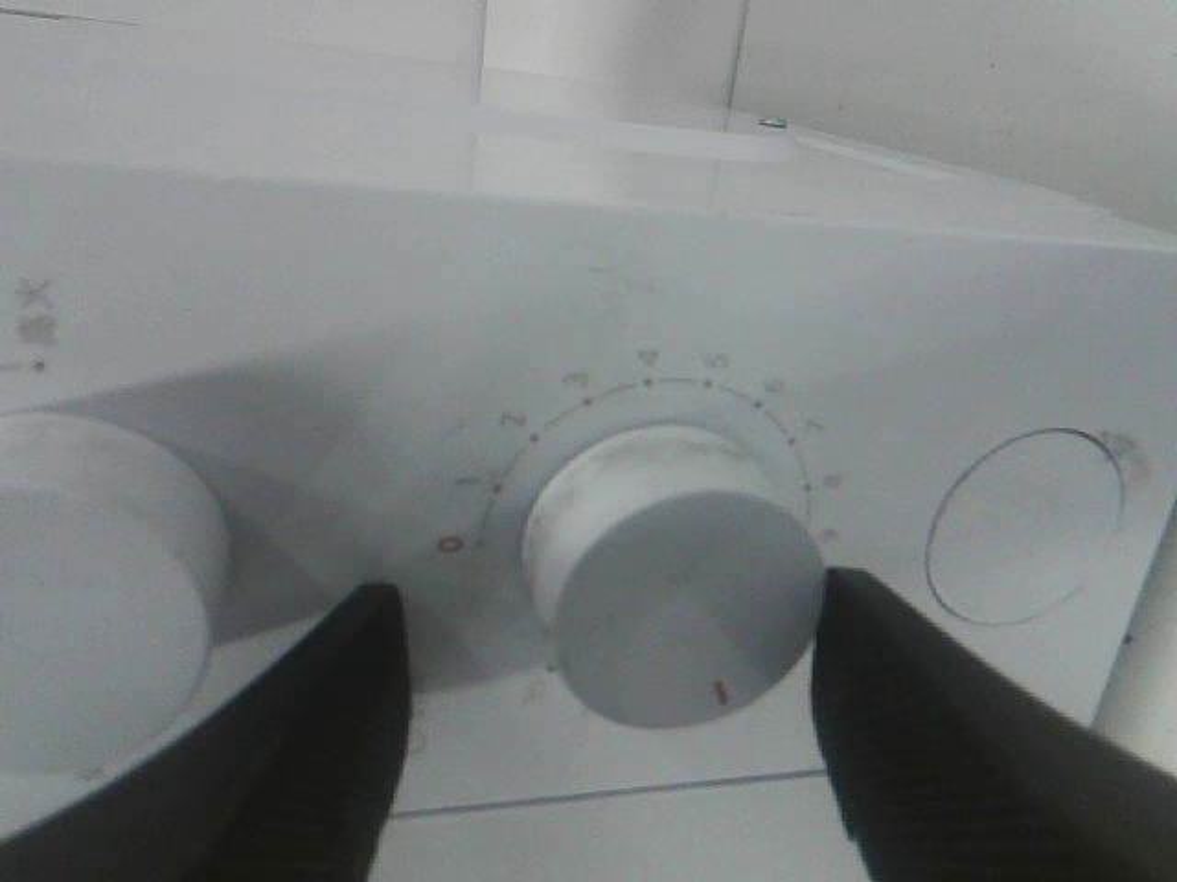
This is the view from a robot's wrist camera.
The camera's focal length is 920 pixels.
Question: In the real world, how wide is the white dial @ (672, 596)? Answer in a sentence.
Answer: To fit around the white dial @ (672, 596), the fingers should spread 3.4 cm.

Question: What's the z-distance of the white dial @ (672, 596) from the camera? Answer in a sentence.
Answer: The z-distance from the camera to the white dial @ (672, 596) is 11.4 cm.

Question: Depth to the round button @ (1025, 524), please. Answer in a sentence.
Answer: The estimated depth of the round button @ (1025, 524) from the camera is 14.4 cm.

